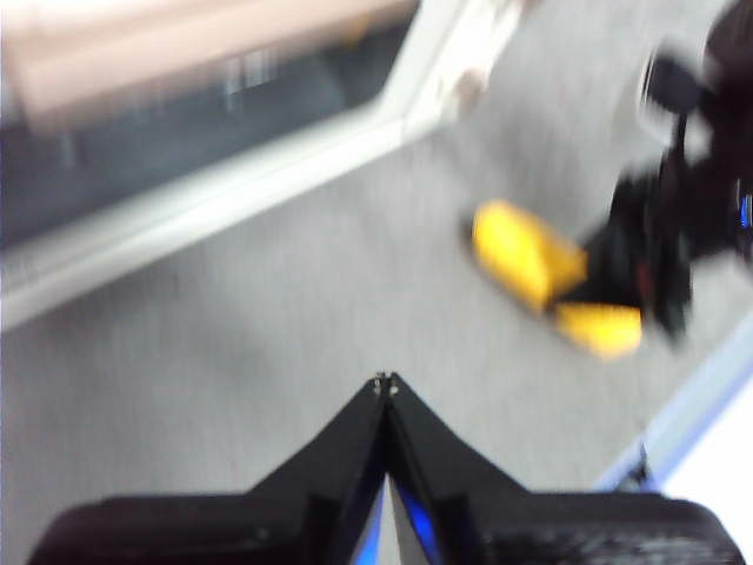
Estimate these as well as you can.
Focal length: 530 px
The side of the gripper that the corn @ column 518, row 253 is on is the right.
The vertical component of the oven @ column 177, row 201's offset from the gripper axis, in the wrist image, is 1.3 centimetres up.
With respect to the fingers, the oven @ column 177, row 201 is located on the left.
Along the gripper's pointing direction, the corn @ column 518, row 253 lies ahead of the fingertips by 25.3 centimetres.
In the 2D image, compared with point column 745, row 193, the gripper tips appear lower.
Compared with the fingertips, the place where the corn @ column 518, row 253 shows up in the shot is higher.
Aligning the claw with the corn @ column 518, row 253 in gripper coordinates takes 9.2 centimetres right and 4.1 centimetres down.
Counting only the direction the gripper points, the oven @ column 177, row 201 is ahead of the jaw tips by 17.1 centimetres.
